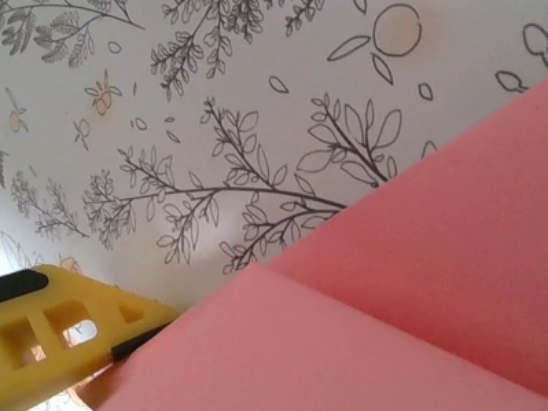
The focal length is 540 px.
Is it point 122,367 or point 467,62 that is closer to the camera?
point 467,62

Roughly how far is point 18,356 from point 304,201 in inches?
2.89

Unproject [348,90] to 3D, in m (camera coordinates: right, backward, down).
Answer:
(0.014, -0.102, -0.022)

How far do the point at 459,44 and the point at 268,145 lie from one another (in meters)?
0.044

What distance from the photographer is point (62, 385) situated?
11.9 centimetres

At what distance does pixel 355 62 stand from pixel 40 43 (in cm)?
12.4

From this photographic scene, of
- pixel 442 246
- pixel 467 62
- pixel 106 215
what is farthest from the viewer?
pixel 106 215

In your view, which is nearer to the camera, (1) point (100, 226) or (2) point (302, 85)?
(2) point (302, 85)

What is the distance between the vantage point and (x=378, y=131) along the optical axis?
99 millimetres

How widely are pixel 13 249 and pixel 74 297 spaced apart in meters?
0.113

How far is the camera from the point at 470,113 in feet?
0.289

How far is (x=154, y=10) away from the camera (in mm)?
134

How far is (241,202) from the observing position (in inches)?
4.94

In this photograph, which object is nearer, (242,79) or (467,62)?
(467,62)

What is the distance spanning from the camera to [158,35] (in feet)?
0.442

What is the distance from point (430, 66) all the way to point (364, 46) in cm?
1.3

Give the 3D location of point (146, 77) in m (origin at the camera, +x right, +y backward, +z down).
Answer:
(-0.034, -0.141, -0.034)

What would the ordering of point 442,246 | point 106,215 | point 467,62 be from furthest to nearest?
point 106,215, point 467,62, point 442,246

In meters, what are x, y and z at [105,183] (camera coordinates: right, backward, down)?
(-0.053, -0.163, -0.007)

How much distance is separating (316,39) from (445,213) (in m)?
0.051

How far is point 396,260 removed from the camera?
0.070 metres

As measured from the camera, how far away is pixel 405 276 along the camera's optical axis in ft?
0.224

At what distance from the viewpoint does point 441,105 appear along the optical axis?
0.091 m
